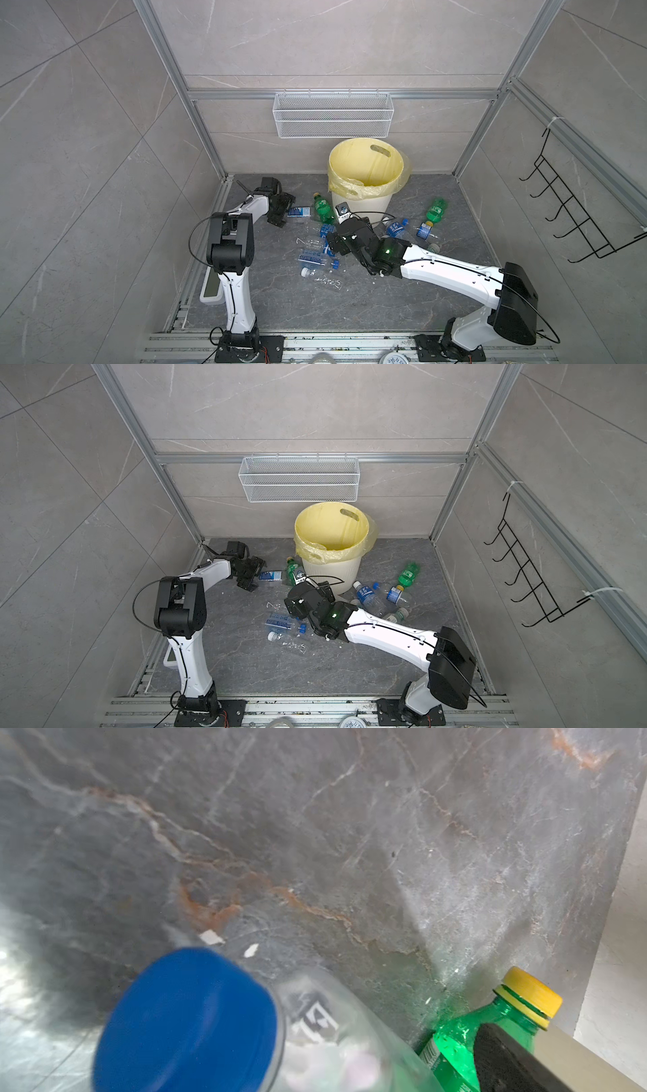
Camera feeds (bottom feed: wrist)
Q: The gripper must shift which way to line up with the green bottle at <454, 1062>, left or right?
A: Right
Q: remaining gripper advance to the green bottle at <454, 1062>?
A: 1.9 inches
